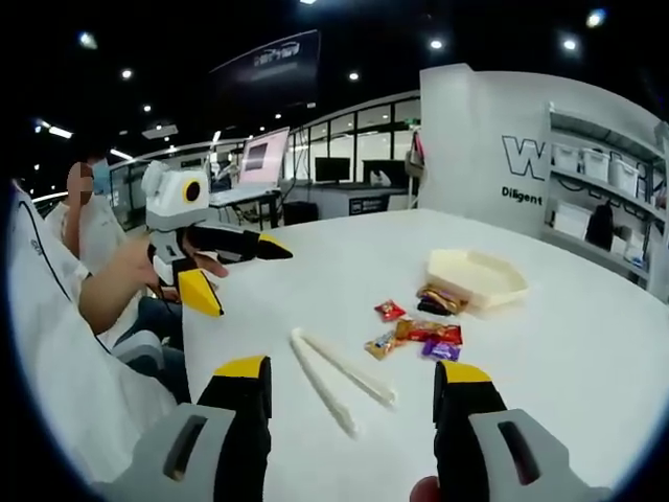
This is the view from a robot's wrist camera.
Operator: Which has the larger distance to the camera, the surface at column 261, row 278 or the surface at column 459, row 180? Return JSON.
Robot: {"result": "surface at column 459, row 180"}
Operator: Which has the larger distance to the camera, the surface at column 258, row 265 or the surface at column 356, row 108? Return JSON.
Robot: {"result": "surface at column 356, row 108"}
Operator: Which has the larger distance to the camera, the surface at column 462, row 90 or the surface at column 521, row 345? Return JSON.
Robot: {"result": "surface at column 462, row 90"}
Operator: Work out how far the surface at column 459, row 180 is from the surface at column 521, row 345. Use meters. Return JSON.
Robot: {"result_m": 2.57}
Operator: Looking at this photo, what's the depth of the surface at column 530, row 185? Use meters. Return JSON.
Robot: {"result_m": 1.74}
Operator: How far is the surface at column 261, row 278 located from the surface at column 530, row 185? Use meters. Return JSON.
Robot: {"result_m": 2.73}
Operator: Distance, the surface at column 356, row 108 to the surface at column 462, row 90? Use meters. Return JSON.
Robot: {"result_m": 2.54}
